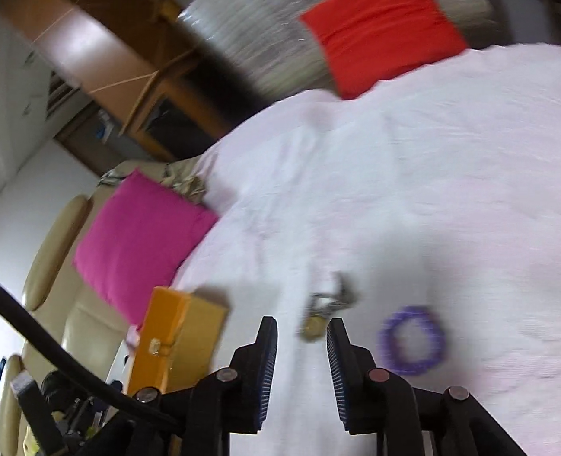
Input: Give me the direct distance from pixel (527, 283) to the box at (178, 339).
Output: 38.4 cm.
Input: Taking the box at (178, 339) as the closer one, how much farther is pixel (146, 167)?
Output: 74.6 cm.
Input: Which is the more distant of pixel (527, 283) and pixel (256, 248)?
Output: Pixel (256, 248).
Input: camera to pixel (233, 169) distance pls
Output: 69.8 cm.
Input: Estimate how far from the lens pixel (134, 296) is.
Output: 60.1 cm.
